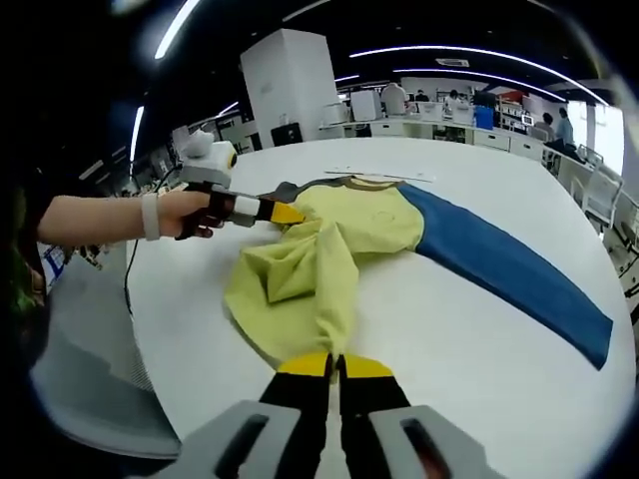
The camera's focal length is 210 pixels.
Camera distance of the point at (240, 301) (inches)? 8.0
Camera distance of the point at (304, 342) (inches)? 5.7
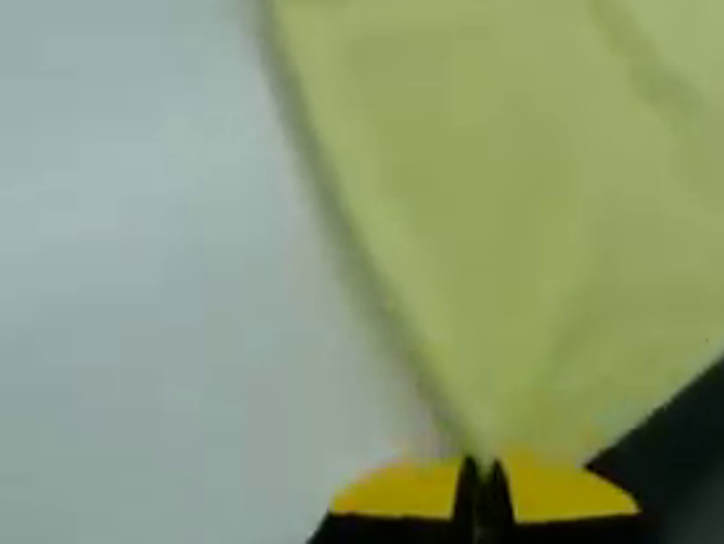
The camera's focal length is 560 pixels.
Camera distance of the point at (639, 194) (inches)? 6.2
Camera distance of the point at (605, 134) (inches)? 6.2
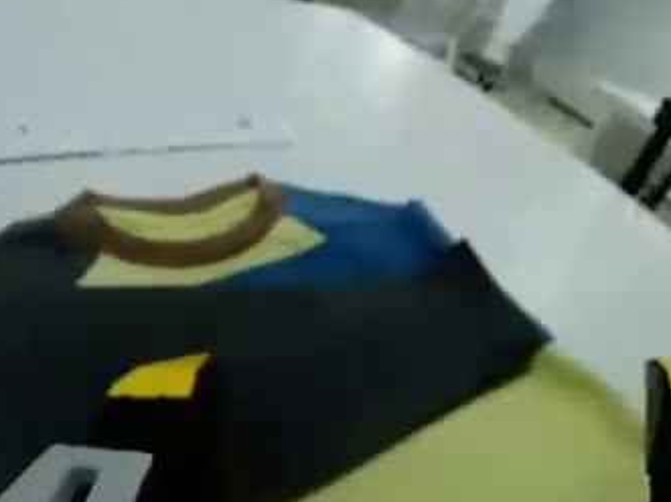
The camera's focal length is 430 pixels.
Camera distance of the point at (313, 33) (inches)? 25.9
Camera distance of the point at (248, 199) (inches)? 10.6
